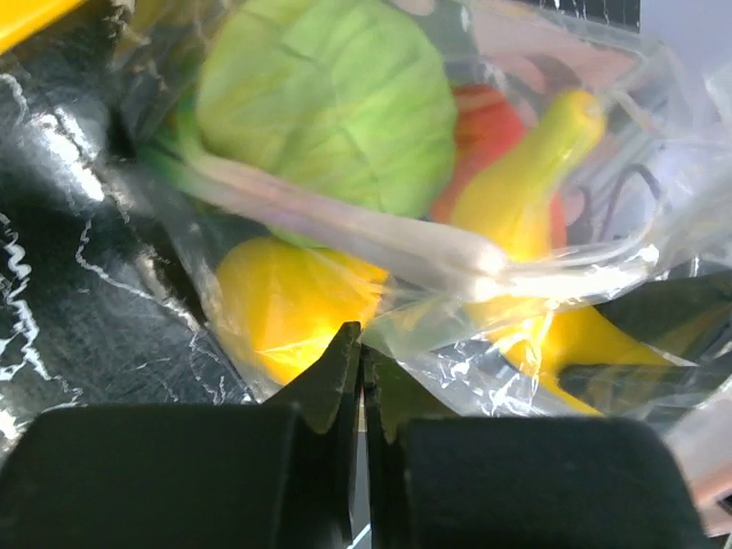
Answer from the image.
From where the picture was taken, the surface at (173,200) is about 20.3 cm away.
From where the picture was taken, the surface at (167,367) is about 22.3 cm away.
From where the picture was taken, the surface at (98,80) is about 17.5 cm away.
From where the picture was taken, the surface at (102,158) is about 18.3 cm away.
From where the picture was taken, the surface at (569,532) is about 2.9 cm away.
